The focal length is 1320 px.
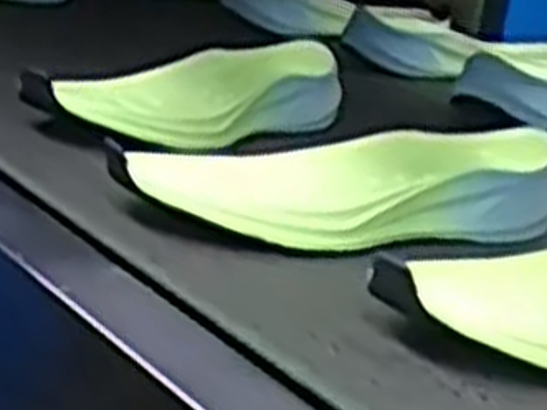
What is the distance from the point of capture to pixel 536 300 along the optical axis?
56.0 centimetres

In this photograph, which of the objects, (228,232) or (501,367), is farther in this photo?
(228,232)

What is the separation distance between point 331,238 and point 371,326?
0.104 metres

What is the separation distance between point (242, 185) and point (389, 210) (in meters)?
0.078

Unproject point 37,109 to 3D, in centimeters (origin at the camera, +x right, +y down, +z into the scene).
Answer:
(-14.5, -5.8, 82.0)

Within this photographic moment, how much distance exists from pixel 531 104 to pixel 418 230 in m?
0.399

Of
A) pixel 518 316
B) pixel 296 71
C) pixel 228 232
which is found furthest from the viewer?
pixel 296 71

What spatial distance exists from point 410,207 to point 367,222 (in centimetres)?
2.7

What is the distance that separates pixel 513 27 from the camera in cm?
147.8

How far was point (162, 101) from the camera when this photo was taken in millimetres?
848

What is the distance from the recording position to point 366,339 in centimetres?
54.9

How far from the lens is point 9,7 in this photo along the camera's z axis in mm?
1313

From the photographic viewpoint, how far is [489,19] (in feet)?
4.786

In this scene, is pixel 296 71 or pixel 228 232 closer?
pixel 228 232

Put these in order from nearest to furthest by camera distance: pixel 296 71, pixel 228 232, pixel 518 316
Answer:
pixel 518 316
pixel 228 232
pixel 296 71

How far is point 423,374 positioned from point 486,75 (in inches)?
22.28

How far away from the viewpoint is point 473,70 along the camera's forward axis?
1.055 meters

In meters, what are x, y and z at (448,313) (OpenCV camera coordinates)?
(0.067, 0.042, 0.509)

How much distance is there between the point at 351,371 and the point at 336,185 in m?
0.217

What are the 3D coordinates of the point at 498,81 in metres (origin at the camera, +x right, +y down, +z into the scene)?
(0.179, -0.098, 1.063)

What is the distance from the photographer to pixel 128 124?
0.817m

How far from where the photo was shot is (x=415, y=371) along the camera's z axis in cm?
52.7

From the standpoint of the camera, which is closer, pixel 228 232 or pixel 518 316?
pixel 518 316
